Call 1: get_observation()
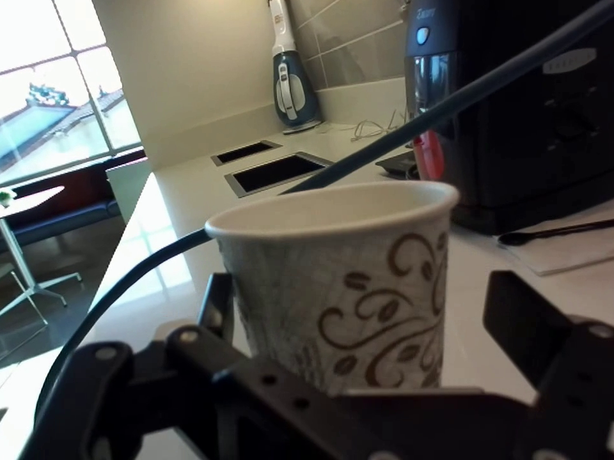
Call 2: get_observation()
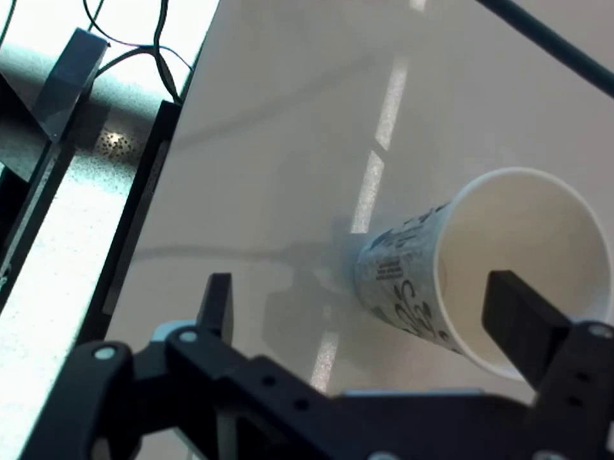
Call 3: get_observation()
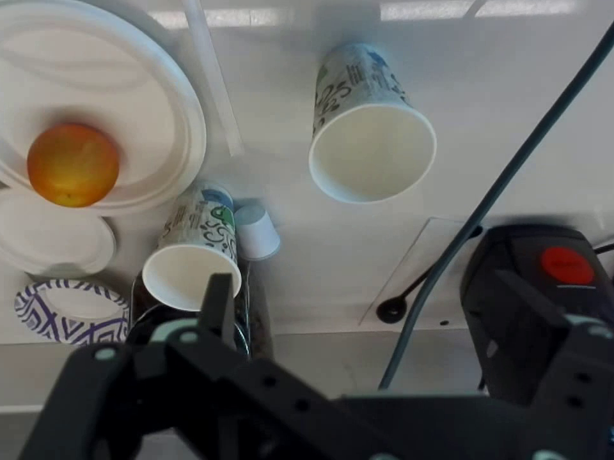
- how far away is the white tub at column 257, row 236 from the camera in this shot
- 50.8 cm
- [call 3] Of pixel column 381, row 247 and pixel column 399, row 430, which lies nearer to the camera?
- Pixel column 399, row 430
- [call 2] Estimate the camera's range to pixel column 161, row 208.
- 26.9 cm
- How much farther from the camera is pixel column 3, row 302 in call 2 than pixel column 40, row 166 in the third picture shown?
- 58.8 cm
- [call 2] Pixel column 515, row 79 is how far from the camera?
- 35.4 cm
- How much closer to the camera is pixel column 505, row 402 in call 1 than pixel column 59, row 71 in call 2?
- 83.1 cm
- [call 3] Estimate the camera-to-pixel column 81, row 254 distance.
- 52.3 cm
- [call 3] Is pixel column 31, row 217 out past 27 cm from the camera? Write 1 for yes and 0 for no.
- 1
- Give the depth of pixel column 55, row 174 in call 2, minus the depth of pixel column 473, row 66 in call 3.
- 59.9 cm
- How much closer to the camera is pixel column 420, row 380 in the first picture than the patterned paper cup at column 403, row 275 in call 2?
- 6.4 cm
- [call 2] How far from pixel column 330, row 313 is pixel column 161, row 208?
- 12.1 cm
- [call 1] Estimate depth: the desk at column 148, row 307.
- 43.1 cm
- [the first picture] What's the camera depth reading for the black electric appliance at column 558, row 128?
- 36.0 cm
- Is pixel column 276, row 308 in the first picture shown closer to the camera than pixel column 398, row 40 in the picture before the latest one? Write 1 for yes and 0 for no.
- 1
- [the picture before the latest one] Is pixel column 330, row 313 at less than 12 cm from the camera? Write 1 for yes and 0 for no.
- 0
